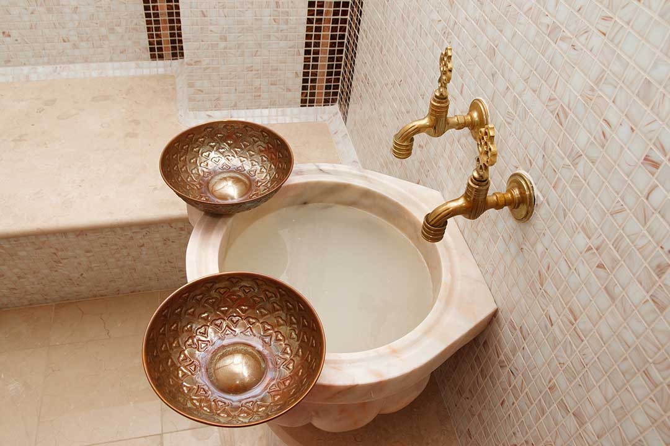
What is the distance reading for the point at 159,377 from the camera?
950mm

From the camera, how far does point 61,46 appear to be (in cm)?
220

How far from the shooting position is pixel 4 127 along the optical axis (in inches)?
76.0

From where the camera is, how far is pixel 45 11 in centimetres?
211

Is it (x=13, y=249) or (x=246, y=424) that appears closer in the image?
(x=246, y=424)

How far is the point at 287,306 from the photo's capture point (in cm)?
104

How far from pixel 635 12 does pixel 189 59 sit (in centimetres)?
150

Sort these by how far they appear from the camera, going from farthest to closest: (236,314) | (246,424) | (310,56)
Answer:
(310,56) → (236,314) → (246,424)

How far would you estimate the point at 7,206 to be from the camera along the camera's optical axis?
1.65 metres

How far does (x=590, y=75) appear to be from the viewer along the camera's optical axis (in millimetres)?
775

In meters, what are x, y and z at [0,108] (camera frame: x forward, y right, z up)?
(2.01, -1.20, 0.41)

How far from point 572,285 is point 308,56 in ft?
4.54

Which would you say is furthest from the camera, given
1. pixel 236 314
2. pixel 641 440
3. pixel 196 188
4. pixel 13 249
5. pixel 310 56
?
pixel 310 56

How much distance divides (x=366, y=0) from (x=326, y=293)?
3.20 ft

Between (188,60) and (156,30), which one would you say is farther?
(156,30)

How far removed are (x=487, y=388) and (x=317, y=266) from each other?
438 mm

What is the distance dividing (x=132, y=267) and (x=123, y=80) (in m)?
0.84

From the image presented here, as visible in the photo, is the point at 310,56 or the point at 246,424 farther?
the point at 310,56

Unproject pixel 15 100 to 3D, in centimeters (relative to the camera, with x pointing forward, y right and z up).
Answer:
(206, -117, 45)

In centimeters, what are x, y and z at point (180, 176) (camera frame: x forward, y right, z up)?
(129, -35, 11)

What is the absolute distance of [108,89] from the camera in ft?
7.11

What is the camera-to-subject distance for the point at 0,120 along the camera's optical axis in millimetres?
1959

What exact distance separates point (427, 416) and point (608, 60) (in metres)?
0.94
